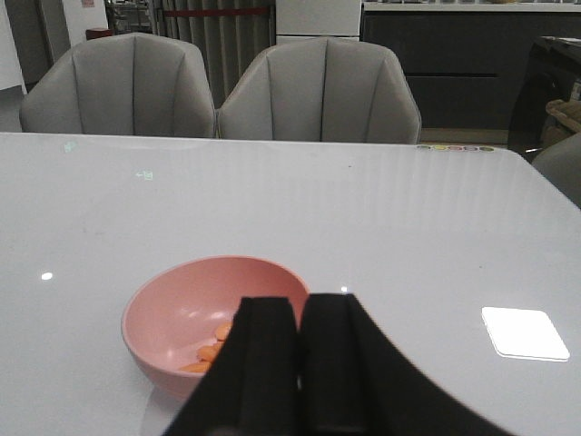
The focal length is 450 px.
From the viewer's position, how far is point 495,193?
0.67 metres

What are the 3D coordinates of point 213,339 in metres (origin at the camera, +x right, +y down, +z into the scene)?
(-0.061, 0.109, 0.374)

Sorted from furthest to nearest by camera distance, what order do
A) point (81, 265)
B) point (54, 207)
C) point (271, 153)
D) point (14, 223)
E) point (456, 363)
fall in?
point (271, 153)
point (54, 207)
point (14, 223)
point (81, 265)
point (456, 363)

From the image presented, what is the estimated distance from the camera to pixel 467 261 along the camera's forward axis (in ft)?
1.64

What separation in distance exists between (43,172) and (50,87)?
0.48 metres

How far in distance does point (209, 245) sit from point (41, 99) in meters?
0.83

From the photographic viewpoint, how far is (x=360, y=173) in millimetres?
735

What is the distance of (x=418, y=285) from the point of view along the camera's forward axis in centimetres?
45.7

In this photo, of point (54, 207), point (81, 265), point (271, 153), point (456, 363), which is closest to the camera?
point (456, 363)

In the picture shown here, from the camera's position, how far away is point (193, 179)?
28.06 inches

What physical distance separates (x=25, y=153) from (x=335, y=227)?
1.983 feet

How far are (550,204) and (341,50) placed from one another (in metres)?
0.67

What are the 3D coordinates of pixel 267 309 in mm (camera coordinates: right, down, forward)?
(-5, 24, 104)

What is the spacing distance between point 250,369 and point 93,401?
29.9 cm

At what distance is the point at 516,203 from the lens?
63.8cm

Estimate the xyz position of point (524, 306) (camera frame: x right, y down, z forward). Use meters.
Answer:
(0.226, 0.094, 0.429)

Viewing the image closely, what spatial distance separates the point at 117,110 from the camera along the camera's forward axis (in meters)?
1.19

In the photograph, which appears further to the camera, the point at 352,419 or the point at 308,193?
the point at 308,193

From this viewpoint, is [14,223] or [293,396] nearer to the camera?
[293,396]

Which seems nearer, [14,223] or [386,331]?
[386,331]

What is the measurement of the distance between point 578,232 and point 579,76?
130.8 centimetres

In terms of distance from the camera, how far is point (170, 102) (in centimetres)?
115.0

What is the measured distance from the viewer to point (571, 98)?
1.59 meters
